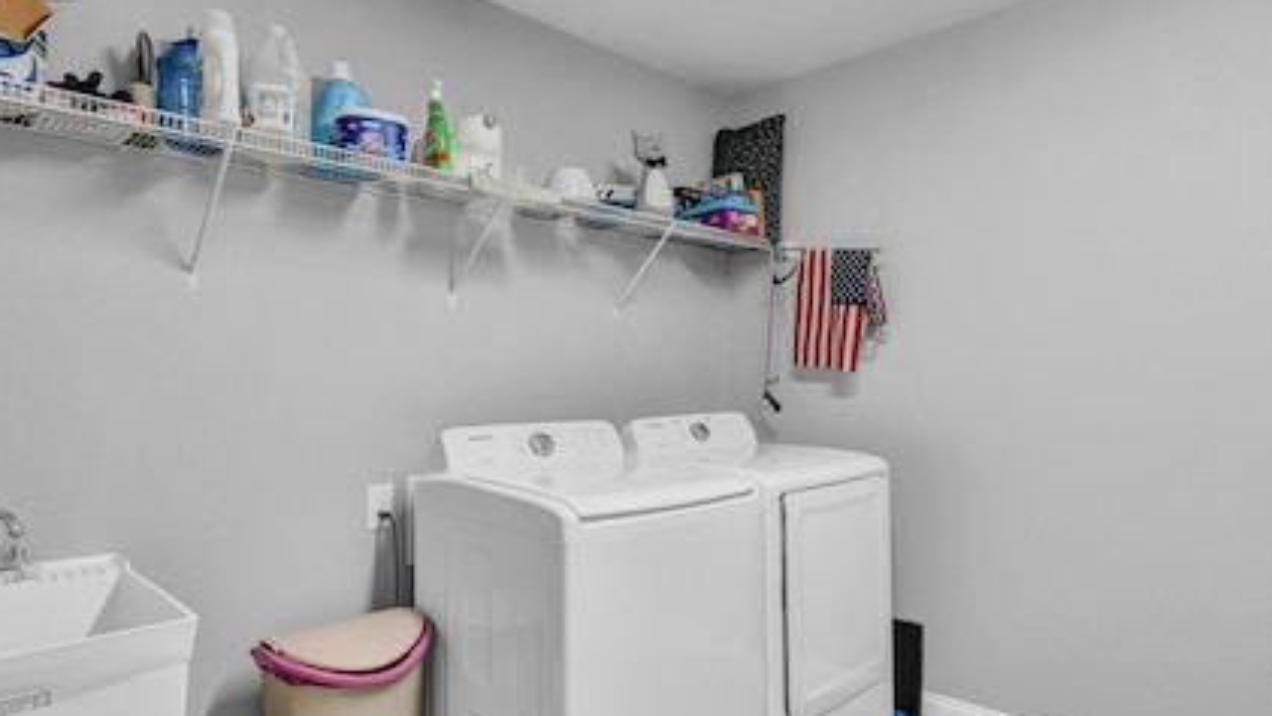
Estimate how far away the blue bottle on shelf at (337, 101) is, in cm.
204.9
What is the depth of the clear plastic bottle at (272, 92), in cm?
187.6
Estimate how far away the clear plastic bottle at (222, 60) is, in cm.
180.1
